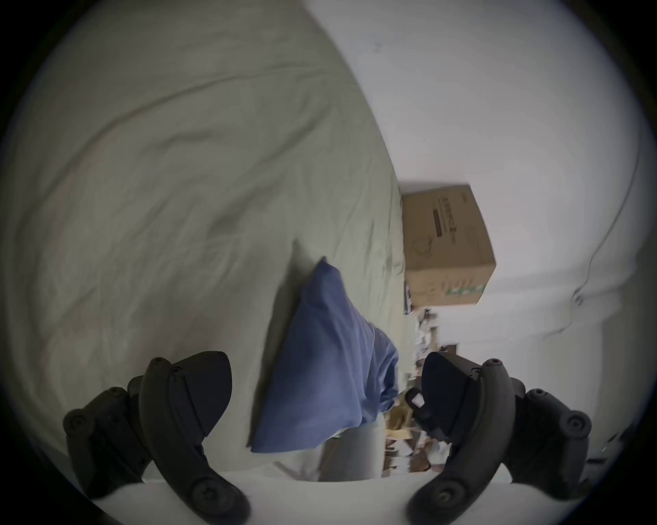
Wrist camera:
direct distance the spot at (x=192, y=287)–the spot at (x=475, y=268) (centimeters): 106
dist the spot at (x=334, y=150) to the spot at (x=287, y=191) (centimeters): 17
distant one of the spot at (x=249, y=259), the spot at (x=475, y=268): spot at (x=475, y=268)
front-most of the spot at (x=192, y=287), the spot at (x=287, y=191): spot at (x=192, y=287)
